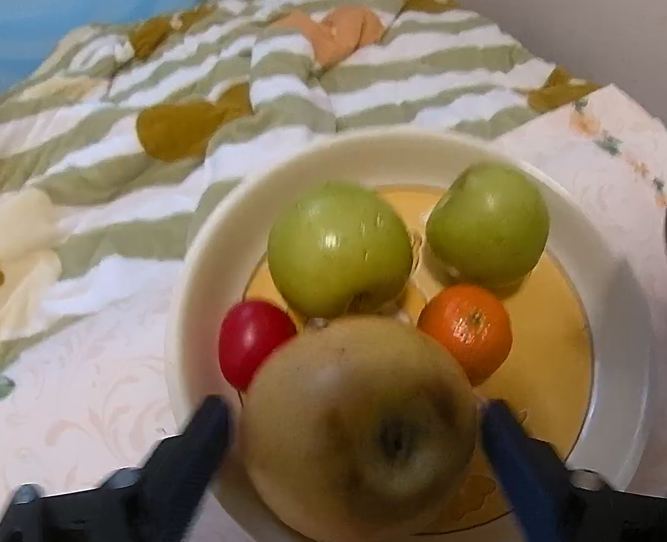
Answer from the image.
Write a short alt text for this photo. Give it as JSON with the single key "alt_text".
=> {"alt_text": "Five pieces of fruit in a round dish, seen from above a gripper, with striped bedding behind"}
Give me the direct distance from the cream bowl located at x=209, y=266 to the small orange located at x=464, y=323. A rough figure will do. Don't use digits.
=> Four inches
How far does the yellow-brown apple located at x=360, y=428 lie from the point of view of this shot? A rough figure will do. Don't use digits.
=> Three inches
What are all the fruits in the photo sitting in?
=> a cream-coloured bowl
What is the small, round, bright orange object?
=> a small orange citrus fruit
